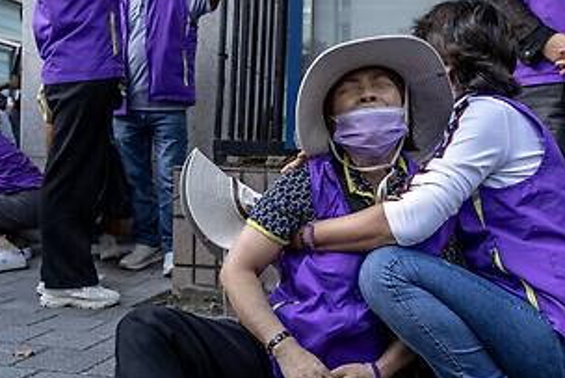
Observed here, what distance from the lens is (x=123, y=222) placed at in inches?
255

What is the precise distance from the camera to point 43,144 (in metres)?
6.91

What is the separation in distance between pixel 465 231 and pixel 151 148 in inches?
145

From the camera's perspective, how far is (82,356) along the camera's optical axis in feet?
10.1

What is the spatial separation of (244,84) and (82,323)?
5.93 feet

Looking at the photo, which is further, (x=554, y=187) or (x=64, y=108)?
(x=64, y=108)

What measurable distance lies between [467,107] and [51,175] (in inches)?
96.2

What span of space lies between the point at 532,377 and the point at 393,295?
0.44 m

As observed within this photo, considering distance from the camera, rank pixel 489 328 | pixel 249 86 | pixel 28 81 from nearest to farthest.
1. pixel 489 328
2. pixel 249 86
3. pixel 28 81

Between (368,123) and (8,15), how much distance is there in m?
14.4

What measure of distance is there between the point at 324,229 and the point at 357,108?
0.37m

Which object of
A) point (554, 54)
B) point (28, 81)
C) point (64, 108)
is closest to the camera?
point (554, 54)

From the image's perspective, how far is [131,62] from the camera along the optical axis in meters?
5.22

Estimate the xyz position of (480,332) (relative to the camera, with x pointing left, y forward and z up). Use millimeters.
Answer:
(-537, 2012, -389)

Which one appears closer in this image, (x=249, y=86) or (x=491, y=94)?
(x=491, y=94)

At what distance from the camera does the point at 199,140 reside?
6332 millimetres

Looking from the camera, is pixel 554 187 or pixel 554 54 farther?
pixel 554 54

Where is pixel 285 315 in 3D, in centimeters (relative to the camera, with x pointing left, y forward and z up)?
(-1, 214, -36)

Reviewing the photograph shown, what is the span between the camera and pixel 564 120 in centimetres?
319

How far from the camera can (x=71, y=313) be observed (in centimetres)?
388

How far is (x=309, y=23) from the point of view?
4215mm

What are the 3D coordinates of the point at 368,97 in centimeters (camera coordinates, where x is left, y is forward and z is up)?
(-25, 217, 27)

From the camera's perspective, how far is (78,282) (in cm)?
399
